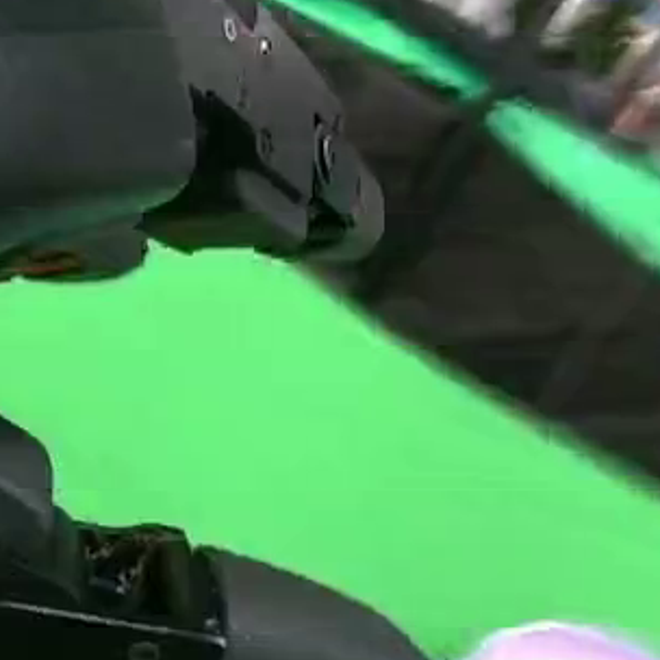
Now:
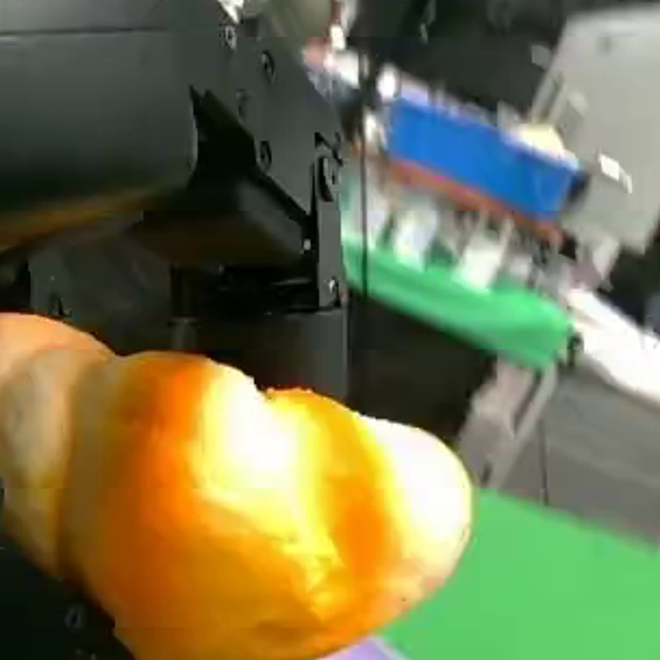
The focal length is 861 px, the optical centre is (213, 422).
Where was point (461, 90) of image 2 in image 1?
out of view
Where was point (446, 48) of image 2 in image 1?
out of view
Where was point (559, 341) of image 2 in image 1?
out of view
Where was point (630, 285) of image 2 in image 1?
out of view
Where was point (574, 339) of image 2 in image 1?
out of view
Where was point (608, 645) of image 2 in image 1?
out of view
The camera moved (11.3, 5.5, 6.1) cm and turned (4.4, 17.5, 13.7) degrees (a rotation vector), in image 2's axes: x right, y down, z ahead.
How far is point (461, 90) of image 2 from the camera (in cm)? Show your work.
Match in image 1: out of view, so can't triangulate
Estimated depth ~ 233.4 cm
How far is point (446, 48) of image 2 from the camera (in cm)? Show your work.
Match in image 1: out of view, so can't triangulate
Estimated depth ~ 234.0 cm
